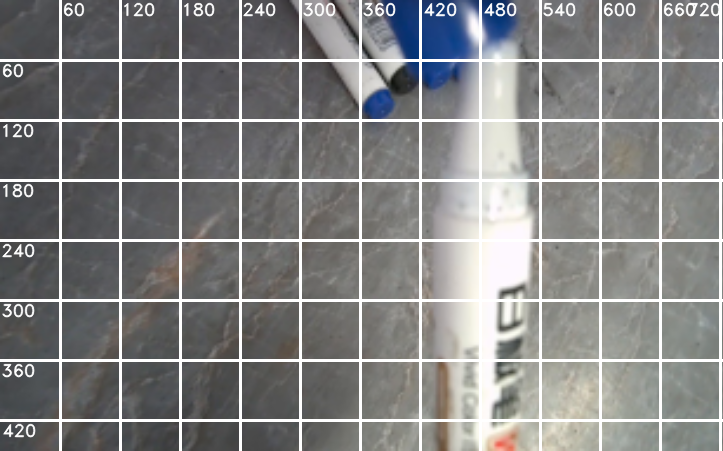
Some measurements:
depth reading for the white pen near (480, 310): 0.053 m.
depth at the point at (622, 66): 0.215 m.
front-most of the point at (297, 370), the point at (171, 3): The point at (297, 370).
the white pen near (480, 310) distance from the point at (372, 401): 0.126 m.
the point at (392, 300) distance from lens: 0.178 m.
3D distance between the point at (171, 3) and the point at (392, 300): 0.146 m.
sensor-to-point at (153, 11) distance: 0.208 m.
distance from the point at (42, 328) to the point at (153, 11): 0.121 m.
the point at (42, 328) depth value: 0.173 m.
